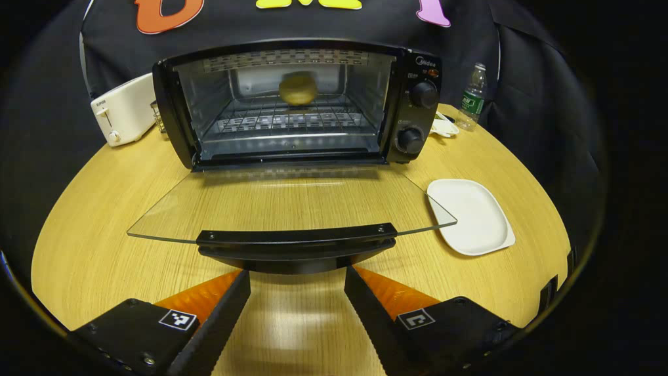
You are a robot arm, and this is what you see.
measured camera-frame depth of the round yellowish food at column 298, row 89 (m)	0.327
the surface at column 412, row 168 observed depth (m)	0.322
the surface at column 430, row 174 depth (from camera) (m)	0.312
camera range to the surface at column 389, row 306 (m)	0.090
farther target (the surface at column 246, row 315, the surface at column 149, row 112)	surface at column 149, row 112
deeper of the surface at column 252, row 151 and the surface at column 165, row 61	surface at column 252, row 151
